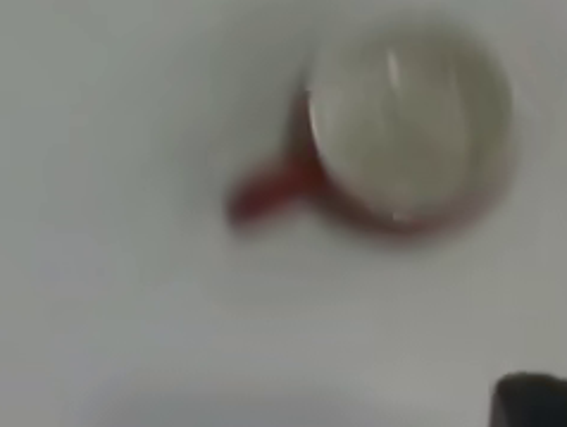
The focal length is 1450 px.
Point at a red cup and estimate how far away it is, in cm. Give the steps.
Location: (399, 146)
Edges: (370, 32), (370, 227)
Apparent size = 227 - 32 = 195 px
Real size: about 8.2 cm
Distance from the camera = focal length * real size / apparent size = 1450 * 8.2 / 195 = 61.0 cm
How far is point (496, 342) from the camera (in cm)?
60.1
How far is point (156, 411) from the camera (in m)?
0.60
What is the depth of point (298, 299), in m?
0.61
